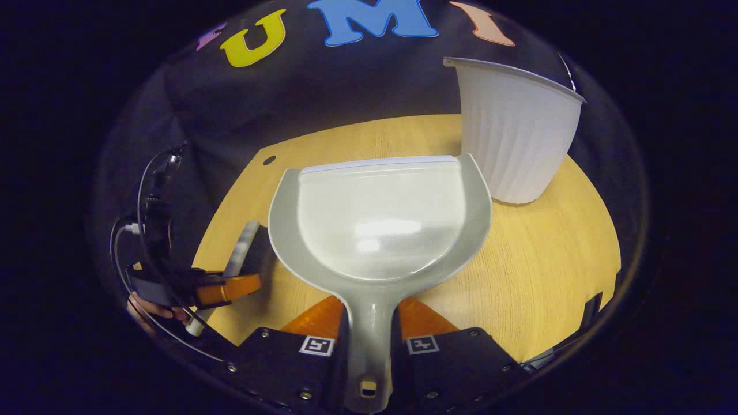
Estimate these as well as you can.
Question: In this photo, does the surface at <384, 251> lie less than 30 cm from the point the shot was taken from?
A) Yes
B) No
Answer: A) Yes

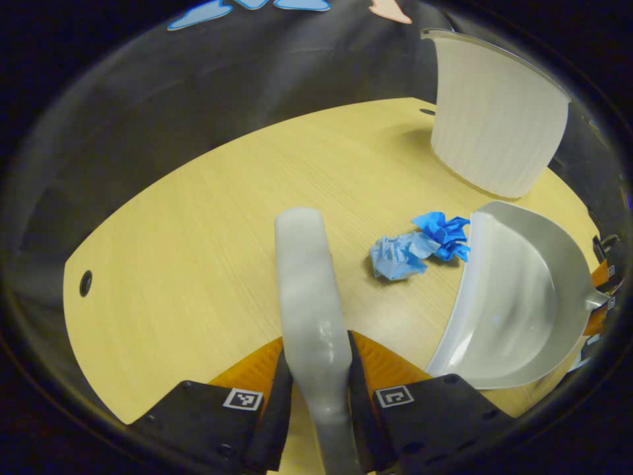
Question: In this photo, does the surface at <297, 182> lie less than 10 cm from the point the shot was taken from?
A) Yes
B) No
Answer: B) No

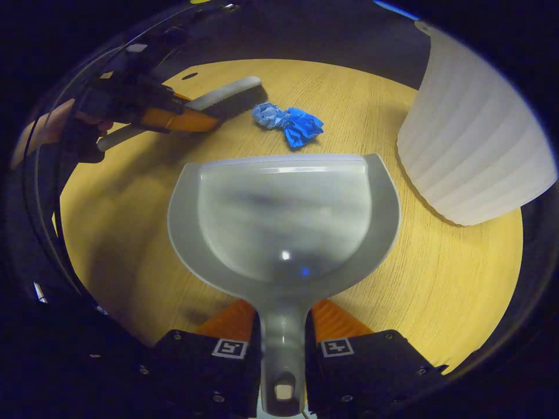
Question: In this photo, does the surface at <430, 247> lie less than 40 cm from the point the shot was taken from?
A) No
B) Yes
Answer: B) Yes

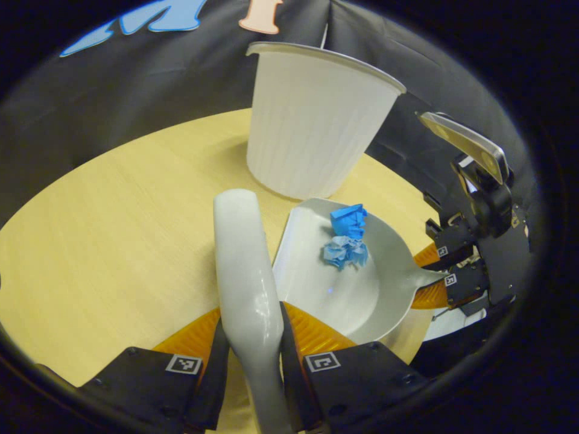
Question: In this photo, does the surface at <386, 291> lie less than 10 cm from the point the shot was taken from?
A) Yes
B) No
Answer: B) No

